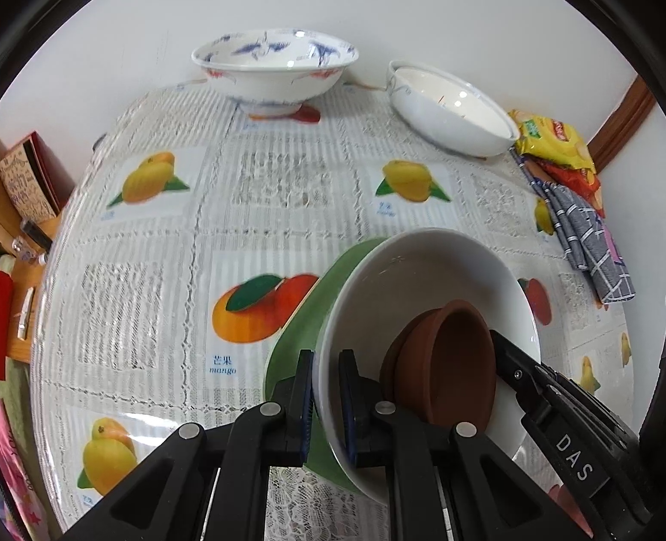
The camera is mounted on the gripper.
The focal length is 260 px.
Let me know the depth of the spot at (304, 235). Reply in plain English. The spot at (304, 235) has a depth from the camera of 193 mm.
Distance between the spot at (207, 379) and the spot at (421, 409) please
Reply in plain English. As the crow flies, the spot at (207, 379) to the spot at (421, 409) is 124 mm.
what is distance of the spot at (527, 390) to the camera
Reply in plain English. The z-distance from the camera to the spot at (527, 390) is 89 mm.
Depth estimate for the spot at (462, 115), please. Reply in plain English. The spot at (462, 115) has a depth from the camera of 329 mm.
